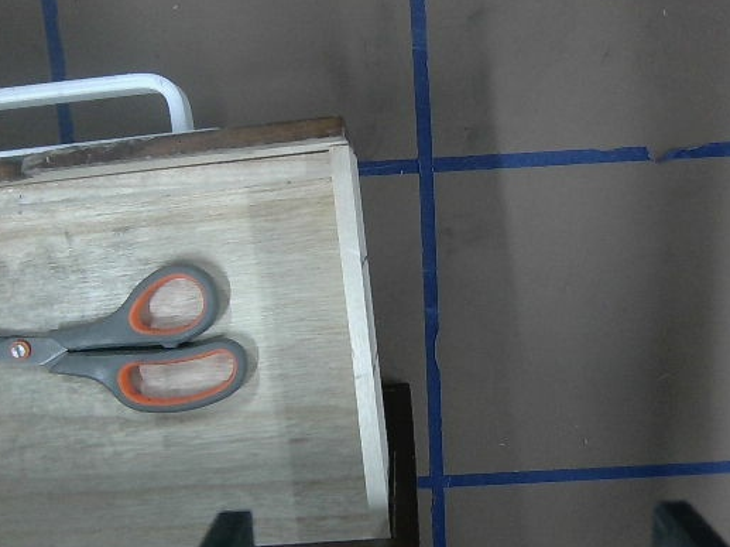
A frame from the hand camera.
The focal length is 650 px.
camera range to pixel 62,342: 36.7cm
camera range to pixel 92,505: 37.9cm
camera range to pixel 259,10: 43.8cm
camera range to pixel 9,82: 45.7cm
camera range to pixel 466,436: 49.0cm
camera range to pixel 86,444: 37.4cm
